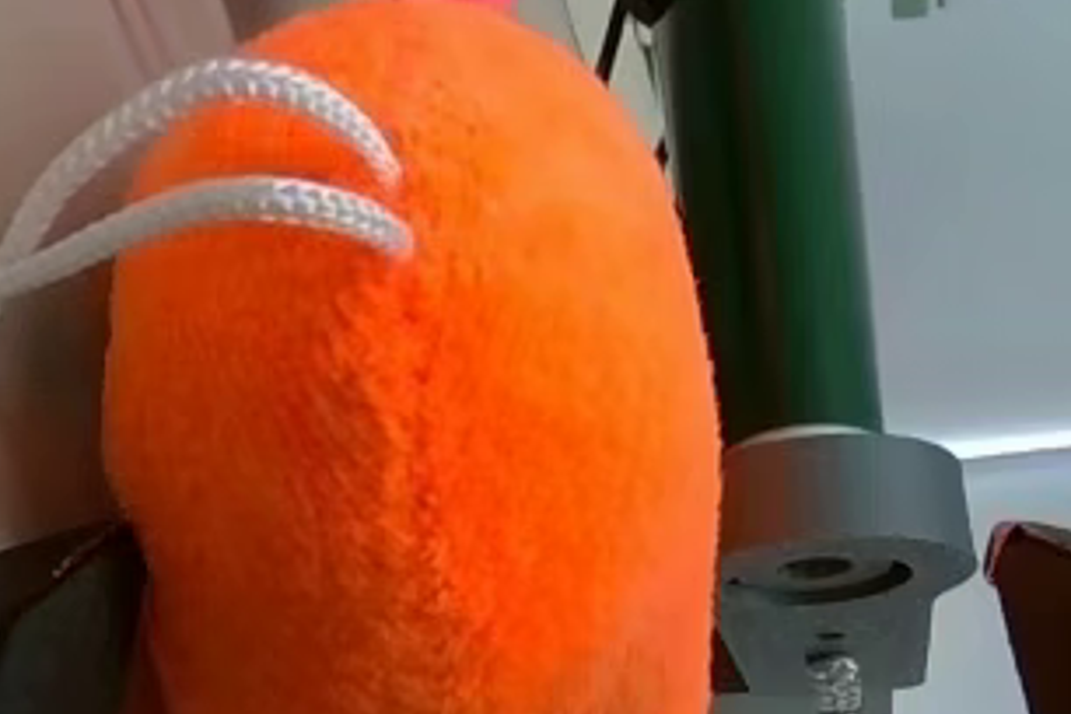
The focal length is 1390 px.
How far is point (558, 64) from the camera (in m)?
0.098
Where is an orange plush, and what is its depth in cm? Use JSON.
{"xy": [421, 488], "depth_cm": 8.5}
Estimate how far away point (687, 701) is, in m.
0.108
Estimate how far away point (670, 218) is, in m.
0.101
